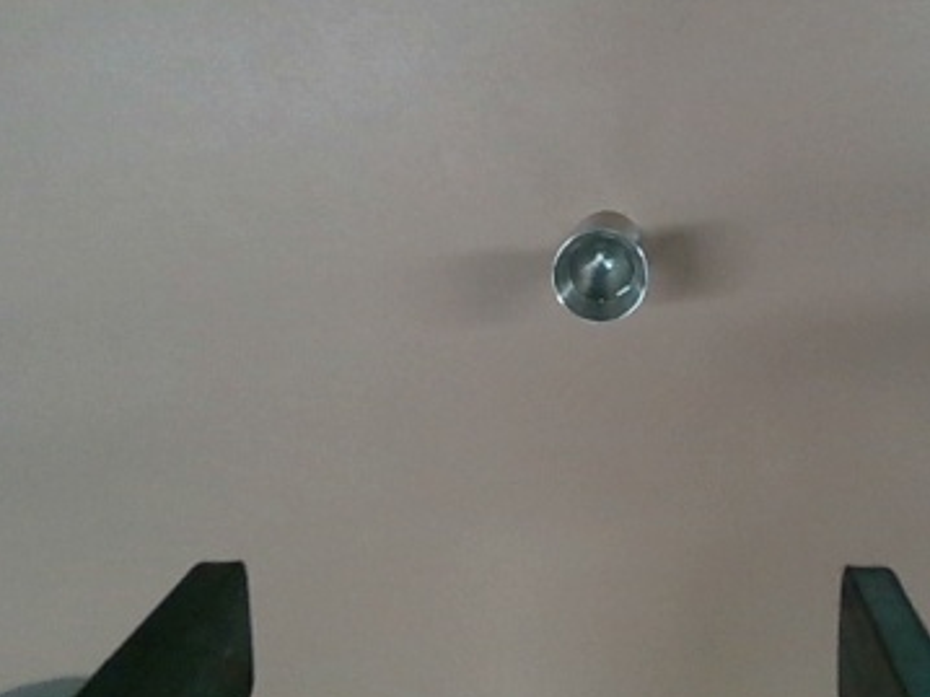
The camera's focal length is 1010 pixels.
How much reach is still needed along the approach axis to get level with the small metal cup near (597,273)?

The axial distance from the jaws to the small metal cup near (597,273) is 34 cm.

